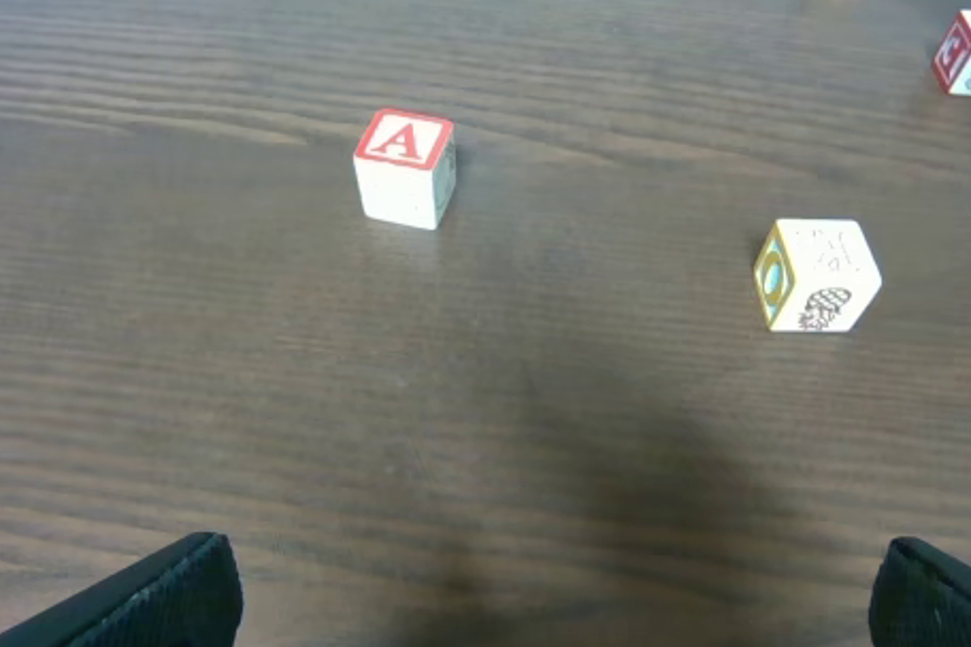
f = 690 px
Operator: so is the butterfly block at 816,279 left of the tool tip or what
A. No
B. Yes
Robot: A. No
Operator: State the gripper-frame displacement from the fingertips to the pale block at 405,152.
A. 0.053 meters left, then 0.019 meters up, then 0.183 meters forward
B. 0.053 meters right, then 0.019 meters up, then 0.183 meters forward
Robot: A. 0.053 meters left, then 0.019 meters up, then 0.183 meters forward
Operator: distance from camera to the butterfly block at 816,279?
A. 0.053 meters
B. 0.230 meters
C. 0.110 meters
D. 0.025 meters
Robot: B. 0.230 meters
